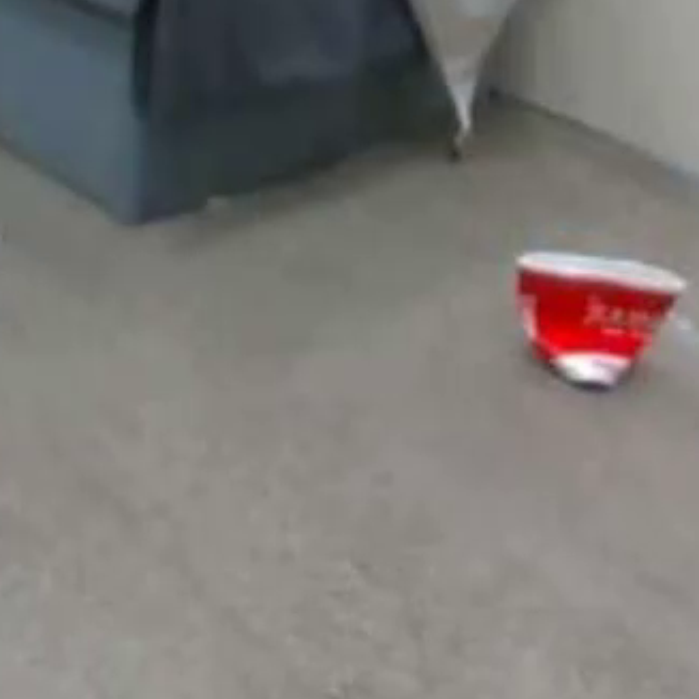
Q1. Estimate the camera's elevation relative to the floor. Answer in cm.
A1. about 41.0 cm

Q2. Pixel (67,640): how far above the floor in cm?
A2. about 0.0 cm

